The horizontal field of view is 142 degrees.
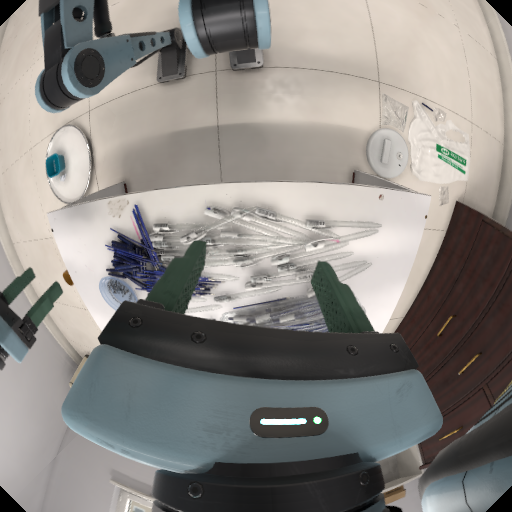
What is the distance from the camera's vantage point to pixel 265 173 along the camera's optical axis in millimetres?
584

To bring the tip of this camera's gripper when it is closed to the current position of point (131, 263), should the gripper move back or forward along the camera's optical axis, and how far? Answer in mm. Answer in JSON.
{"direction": "forward", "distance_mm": 172}

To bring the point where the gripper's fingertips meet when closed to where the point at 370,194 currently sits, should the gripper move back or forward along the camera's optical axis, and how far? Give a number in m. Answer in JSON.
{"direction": "forward", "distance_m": 0.120}

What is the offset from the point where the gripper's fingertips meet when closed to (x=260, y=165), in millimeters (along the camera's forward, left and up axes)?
(420, -9, 272)

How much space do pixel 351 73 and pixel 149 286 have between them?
784mm

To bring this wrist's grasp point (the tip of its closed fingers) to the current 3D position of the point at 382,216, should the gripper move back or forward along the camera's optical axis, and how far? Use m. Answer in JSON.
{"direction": "forward", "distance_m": 0.135}

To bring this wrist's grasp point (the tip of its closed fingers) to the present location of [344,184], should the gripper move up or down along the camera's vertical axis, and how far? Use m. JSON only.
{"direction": "up", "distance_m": 0.108}

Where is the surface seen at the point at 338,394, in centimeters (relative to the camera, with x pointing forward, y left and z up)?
(4.4, -2.2, -3.7)

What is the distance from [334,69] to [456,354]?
1.082m

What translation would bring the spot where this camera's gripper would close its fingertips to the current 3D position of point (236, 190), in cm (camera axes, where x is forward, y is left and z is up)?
(13.0, 3.2, 9.8)

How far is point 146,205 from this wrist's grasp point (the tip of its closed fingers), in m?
0.246

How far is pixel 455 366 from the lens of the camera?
45.0 centimetres

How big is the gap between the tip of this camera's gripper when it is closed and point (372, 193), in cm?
23.3

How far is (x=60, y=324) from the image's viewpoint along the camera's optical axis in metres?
1.138

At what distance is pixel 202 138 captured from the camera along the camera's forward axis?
534 millimetres

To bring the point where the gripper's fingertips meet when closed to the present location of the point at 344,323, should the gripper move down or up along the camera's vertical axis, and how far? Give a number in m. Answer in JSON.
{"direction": "down", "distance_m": 0.030}

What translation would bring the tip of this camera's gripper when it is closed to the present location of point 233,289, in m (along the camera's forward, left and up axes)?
(0.217, 0.045, -0.056)

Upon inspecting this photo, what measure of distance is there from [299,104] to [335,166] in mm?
217

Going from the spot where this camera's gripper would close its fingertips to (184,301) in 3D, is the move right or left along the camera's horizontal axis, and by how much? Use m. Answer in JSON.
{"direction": "left", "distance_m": 0.041}

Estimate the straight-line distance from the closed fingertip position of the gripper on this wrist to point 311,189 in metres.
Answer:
0.175
